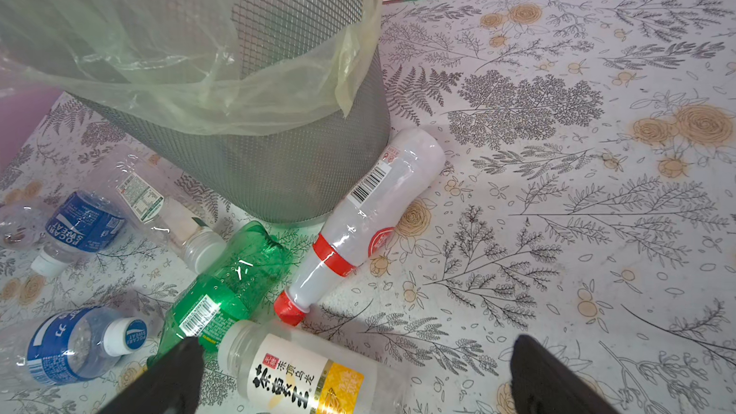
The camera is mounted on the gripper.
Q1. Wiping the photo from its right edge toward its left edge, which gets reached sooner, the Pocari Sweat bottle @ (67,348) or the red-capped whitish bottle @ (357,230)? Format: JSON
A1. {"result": "the red-capped whitish bottle"}

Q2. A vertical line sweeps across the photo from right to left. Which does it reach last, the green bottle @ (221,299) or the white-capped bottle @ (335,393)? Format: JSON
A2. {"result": "the green bottle"}

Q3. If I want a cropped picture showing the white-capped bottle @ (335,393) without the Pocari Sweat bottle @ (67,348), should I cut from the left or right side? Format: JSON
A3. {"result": "left"}

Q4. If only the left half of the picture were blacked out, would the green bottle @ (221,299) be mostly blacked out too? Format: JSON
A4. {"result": "yes"}

